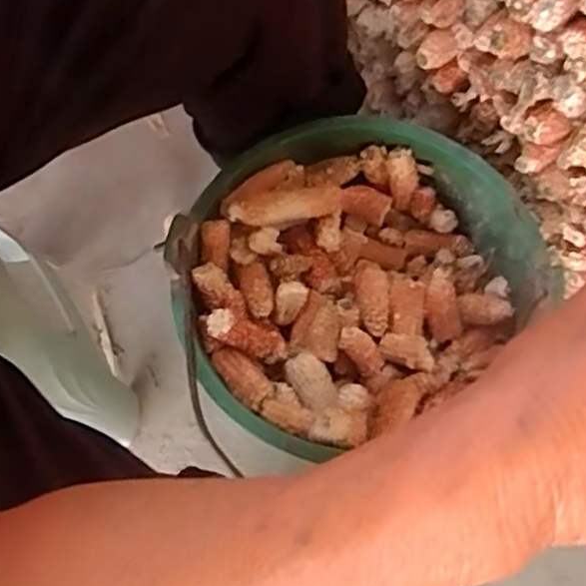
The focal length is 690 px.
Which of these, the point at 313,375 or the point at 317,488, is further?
the point at 313,375

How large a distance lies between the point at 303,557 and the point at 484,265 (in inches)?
19.43

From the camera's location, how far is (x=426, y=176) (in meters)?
0.658

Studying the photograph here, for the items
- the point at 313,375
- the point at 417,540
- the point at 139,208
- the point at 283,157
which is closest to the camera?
the point at 417,540

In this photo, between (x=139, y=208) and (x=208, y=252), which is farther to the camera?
(x=139, y=208)

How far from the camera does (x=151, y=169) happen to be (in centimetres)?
92.4

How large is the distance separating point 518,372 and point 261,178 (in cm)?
45.6

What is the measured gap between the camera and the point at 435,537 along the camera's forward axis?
208 mm

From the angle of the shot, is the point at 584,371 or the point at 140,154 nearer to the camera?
the point at 584,371

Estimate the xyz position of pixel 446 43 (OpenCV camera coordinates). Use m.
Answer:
(0.137, -0.223, 0.628)

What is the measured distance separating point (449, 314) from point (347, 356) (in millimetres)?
96

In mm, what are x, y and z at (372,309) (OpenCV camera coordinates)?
(69, 15, 603)

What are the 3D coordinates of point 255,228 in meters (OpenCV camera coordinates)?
(-0.035, -0.059, 0.626)

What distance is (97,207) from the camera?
92.5 cm

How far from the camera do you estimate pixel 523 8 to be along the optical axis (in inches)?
21.11

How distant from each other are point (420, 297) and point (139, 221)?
43.5 centimetres

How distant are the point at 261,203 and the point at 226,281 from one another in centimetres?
7.5

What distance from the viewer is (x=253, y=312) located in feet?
1.958

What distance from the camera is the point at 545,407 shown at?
212 mm

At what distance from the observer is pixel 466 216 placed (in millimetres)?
664

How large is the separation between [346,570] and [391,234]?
496 mm

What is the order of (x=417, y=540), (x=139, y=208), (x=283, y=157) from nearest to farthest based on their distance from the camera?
1. (x=417, y=540)
2. (x=283, y=157)
3. (x=139, y=208)

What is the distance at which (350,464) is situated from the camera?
0.220m
